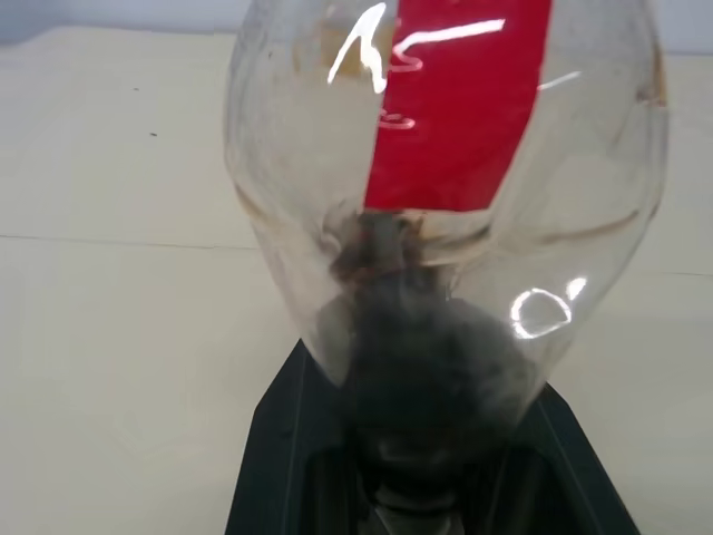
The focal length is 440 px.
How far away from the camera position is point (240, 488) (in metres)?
0.057

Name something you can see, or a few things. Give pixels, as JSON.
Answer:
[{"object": "bottle", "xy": [445, 223]}]

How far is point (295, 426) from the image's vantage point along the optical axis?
63 millimetres

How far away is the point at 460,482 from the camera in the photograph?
0.223 feet

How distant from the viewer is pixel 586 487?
59 millimetres

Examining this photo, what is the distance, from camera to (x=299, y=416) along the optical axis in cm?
6.4
